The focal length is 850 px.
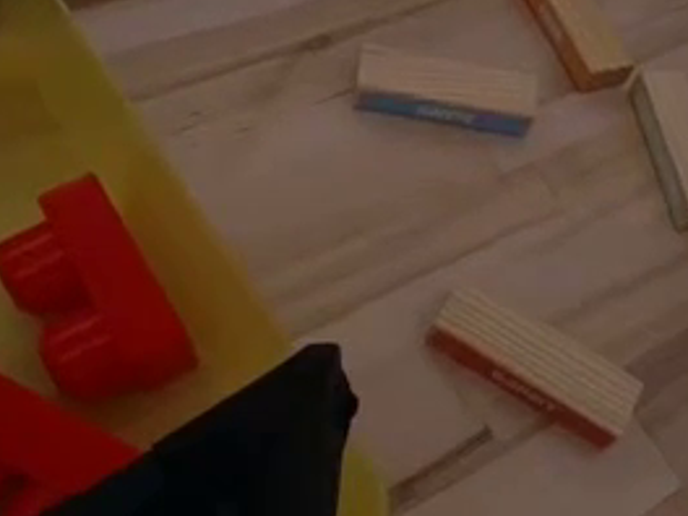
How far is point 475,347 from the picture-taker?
29.0 cm

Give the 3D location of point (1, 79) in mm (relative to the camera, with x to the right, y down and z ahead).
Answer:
(-124, -66, 327)

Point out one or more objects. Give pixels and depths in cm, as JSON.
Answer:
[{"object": "pale bar", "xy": [532, 363], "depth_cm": 28.9}]

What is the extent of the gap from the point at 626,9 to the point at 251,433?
384 millimetres

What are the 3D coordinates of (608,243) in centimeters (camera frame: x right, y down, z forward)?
(10.8, -0.6, 33.5)

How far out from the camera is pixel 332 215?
0.324 metres

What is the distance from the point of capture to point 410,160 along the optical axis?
34.1 cm

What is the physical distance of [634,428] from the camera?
11.71 inches

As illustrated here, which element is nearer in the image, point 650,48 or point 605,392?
point 605,392

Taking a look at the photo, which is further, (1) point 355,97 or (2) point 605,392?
(1) point 355,97

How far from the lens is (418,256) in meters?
0.320

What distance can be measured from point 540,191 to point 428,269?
2.51 inches

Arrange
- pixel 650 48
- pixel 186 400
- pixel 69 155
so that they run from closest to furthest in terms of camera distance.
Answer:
pixel 186 400 < pixel 69 155 < pixel 650 48

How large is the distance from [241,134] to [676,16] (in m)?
0.231

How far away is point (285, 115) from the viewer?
0.342 m

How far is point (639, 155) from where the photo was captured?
14.15 inches

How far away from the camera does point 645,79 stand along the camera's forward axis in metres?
0.364

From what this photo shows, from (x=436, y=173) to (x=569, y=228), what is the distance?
0.059 metres
